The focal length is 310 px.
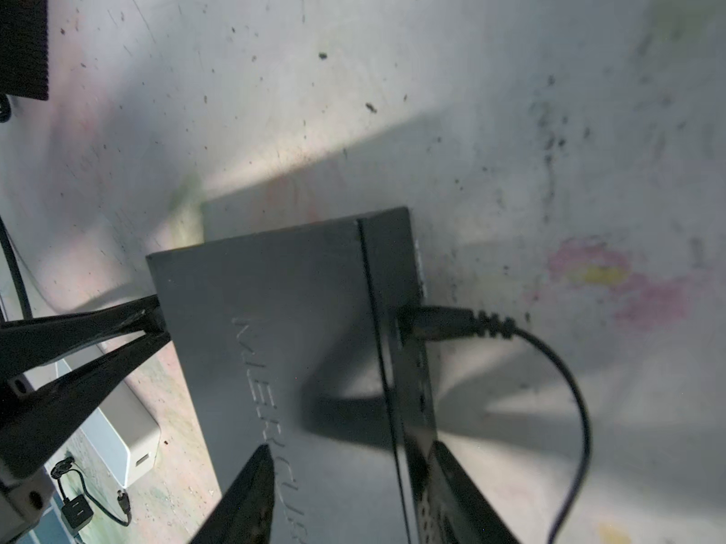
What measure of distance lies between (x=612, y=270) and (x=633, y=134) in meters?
0.03

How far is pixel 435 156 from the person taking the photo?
0.09 m

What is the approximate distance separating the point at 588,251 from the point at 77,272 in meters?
0.31

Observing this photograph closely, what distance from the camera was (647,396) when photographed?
7.6cm

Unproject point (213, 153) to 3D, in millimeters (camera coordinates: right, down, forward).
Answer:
(-61, -45, 122)

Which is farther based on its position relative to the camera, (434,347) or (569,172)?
(434,347)

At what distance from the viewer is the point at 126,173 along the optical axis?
6.12 inches

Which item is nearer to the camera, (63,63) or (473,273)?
(473,273)

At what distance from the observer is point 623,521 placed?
3.37 inches

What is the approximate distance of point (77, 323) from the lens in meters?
0.12

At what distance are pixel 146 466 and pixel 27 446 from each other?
0.578ft

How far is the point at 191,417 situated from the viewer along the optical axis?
0.19 meters

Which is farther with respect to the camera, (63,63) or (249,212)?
(63,63)

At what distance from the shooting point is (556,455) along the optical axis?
89 mm

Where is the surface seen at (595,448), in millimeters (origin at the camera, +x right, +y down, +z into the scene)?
(62, 45, 84)

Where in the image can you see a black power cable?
(450, 325)

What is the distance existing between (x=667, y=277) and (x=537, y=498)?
0.231 ft

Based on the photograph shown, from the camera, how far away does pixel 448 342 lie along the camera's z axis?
3.79 inches
